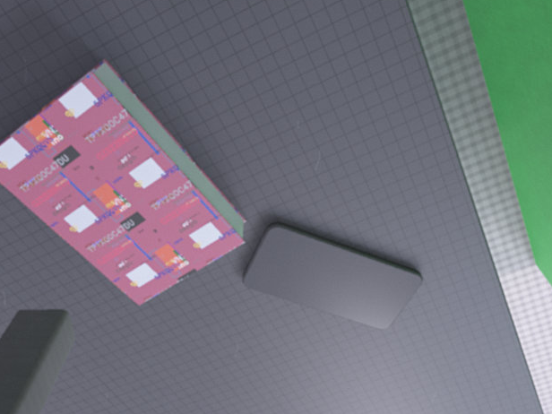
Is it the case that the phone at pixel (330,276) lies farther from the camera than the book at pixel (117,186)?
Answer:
Yes
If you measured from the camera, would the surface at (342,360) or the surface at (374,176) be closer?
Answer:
The surface at (374,176)
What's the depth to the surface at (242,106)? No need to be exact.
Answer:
16 inches
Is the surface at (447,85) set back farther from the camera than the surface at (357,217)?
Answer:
Yes
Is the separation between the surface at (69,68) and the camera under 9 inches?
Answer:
No
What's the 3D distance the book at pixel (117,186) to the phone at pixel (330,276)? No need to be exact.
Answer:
8 inches
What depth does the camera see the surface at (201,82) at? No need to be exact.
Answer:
15 inches
